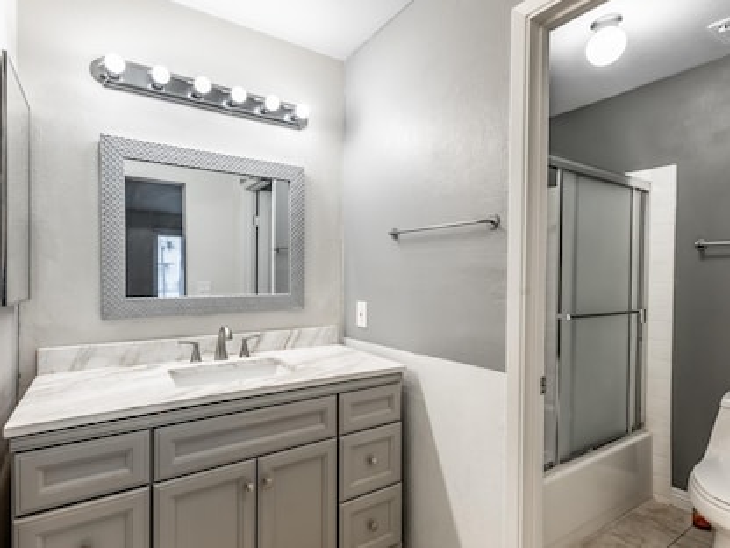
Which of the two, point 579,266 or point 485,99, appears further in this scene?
point 579,266

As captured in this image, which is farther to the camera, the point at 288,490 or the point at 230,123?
the point at 230,123

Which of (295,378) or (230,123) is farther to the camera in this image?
(230,123)

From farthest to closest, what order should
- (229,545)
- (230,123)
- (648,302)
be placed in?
(648,302), (230,123), (229,545)

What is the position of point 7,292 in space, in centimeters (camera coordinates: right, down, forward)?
(-99, 5, 108)

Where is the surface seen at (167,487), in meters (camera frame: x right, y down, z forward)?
(-0.57, 0.61, 1.14)

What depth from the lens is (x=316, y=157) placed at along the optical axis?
80.9 inches

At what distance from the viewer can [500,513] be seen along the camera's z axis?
1.36m

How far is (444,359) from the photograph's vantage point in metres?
1.56

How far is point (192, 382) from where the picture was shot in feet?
5.16

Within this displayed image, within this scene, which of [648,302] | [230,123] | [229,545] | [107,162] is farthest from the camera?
[648,302]

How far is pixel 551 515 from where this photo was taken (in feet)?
6.17

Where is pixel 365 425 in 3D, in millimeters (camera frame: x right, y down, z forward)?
(-3, 573, 1549)

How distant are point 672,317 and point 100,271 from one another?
9.22ft

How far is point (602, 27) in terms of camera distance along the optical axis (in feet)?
5.83

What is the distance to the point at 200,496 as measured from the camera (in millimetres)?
1200

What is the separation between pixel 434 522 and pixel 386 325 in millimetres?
787

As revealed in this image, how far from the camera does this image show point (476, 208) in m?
1.44

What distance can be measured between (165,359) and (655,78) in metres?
2.89

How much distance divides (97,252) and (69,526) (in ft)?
3.06

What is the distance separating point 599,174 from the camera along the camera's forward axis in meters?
2.15

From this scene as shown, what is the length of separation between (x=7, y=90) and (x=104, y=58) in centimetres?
52

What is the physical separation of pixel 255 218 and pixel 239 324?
1.61 feet
